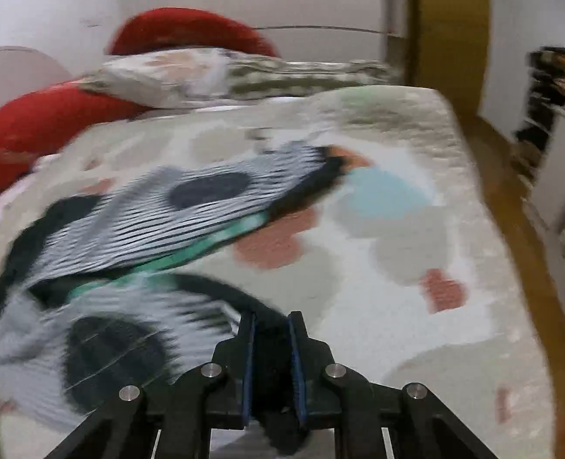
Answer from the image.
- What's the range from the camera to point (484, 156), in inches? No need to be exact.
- 63in
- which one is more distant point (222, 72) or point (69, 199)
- Point (222, 72)
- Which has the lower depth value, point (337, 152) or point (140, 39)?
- Point (337, 152)
